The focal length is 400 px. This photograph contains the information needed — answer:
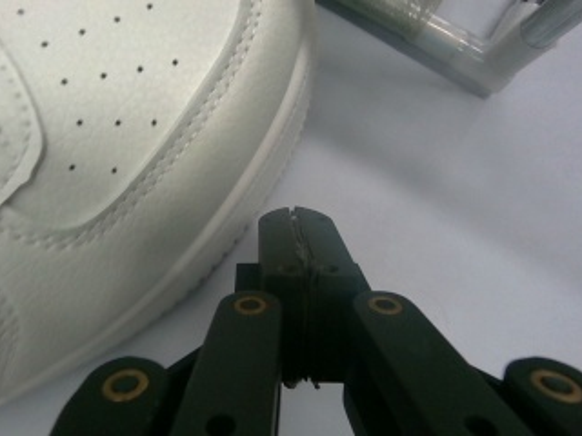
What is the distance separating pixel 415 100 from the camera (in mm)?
139

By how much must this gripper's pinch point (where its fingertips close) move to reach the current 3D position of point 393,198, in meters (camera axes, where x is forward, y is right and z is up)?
(0.023, 0.035, 0.013)

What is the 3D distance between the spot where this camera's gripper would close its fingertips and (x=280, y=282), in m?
0.037

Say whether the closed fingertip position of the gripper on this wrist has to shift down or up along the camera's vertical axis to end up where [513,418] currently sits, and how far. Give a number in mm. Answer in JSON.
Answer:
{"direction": "down", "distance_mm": 18}

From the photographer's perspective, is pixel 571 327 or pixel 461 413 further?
pixel 571 327

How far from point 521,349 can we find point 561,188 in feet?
0.181

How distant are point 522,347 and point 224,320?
0.364 ft

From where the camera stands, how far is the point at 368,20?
0.140 metres

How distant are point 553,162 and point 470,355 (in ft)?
0.230

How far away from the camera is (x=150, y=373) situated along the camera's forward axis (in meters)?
0.056

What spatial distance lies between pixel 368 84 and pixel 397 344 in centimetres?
10.1

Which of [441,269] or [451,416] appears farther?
[441,269]

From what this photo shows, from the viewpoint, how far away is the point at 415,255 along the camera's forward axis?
0.135 m

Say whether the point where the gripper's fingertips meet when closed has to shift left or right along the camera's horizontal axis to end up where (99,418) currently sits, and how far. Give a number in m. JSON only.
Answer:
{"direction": "left", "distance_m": 0.023}

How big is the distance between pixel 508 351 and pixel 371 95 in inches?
3.76

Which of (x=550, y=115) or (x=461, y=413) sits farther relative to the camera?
(x=550, y=115)

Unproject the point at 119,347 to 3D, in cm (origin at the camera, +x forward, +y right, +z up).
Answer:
(11.2, -5.1, -3.8)

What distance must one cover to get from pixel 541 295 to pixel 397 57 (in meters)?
0.093

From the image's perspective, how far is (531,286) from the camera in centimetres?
13.5

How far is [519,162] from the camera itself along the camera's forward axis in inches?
5.47

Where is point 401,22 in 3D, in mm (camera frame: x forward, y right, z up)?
(137, 37, 66)

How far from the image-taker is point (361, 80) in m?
0.139

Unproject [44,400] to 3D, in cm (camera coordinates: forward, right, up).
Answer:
(11.8, -7.8, -5.8)

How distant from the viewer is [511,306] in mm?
135

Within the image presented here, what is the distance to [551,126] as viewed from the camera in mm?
140
